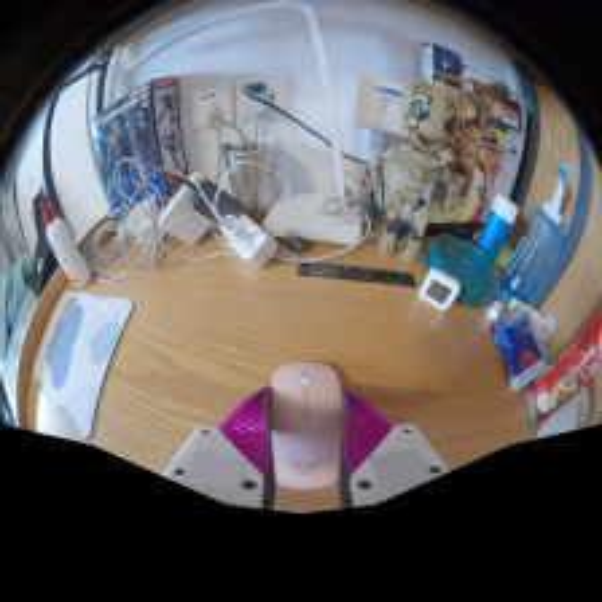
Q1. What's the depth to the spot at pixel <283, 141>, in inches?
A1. Around 13.2 inches

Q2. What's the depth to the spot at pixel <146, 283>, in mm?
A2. Around 292 millimeters

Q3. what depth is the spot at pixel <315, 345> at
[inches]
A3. Around 9.3 inches

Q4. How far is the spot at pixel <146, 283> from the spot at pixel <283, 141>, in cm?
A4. Around 32.1 centimeters

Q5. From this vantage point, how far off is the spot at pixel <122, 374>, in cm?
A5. Around 20.1 centimeters

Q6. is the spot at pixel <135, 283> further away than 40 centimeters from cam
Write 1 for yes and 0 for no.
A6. 0

